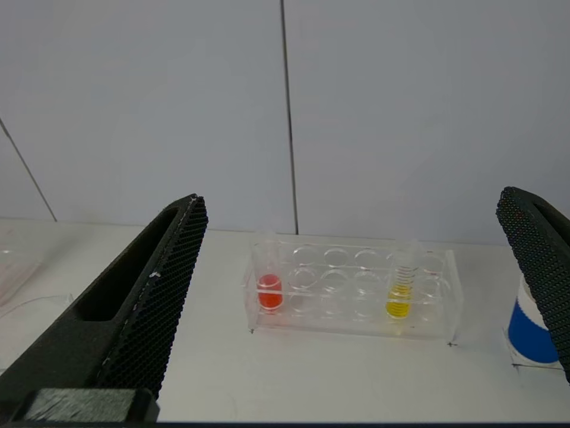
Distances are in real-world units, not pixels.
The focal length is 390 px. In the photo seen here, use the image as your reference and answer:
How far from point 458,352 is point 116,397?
43.0 centimetres

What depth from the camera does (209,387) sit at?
0.41 meters

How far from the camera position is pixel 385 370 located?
0.40 metres

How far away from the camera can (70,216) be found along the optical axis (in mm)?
656

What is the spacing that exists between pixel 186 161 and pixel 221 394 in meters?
0.30

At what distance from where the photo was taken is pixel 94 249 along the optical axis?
1.978 feet

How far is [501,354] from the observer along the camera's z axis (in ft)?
1.32

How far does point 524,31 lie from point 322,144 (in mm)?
251

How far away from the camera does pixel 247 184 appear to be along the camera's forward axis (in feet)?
1.82

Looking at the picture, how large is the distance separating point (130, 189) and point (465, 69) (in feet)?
1.58

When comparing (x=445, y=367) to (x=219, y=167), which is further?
(x=219, y=167)

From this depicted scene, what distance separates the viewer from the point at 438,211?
52.7 cm

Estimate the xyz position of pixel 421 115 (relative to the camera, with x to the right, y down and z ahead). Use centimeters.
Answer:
(16.3, -11.7, 44.8)

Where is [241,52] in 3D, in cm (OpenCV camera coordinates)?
(-4.8, -18.2, 44.4)

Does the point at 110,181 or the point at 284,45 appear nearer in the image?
the point at 284,45

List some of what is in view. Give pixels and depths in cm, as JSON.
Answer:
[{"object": "blue cup", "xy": [528, 336], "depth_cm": 36.8}, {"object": "yellow test tube", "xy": [401, 287], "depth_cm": 39.6}, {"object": "red test tube", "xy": [269, 288], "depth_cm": 43.4}]

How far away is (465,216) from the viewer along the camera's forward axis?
523mm

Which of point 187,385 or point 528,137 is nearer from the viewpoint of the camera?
point 187,385
